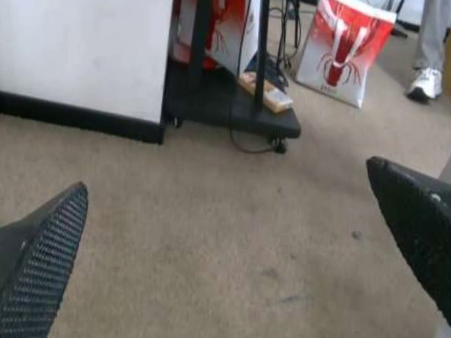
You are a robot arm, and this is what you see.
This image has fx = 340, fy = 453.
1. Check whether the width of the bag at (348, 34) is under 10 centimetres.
No.
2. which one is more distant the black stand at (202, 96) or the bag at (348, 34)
The bag.
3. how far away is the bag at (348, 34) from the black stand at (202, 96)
Approx. 0.70 metres.
